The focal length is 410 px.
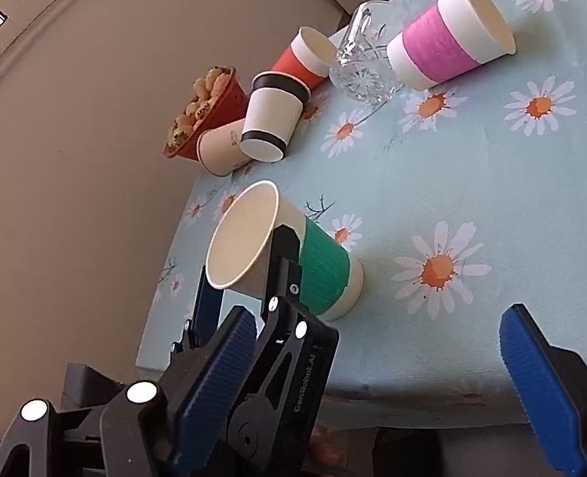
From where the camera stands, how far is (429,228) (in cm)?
25.8

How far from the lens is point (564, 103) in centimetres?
21.1

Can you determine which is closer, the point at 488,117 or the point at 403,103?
the point at 488,117

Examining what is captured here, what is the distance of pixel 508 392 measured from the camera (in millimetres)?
180

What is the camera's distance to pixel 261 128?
0.445m

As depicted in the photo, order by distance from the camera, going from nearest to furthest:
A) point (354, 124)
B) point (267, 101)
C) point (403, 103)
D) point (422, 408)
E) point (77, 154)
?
1. point (422, 408)
2. point (403, 103)
3. point (354, 124)
4. point (267, 101)
5. point (77, 154)

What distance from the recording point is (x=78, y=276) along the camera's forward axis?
0.753m

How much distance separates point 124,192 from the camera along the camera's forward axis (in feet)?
2.825

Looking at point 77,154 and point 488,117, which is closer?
point 488,117

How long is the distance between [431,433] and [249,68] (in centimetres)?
111.8

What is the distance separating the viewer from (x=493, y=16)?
0.843 feet

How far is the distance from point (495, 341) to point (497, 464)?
45.0 cm

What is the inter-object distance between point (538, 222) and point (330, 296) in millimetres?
139

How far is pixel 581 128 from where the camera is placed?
0.636 ft

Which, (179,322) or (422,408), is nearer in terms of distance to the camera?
(422,408)

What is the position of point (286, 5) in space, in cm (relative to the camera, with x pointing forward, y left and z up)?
(138.4, 6.3, 88.9)

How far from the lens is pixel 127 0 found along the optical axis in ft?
2.994

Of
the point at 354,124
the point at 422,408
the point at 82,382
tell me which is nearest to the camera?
the point at 82,382

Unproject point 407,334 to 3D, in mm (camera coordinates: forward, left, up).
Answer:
(233, -67, -59)

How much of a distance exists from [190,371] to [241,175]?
1.537 feet

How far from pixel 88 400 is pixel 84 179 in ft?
2.579

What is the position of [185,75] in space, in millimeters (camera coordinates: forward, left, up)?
(1031, 314, 437)

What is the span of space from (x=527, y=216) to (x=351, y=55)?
220 mm
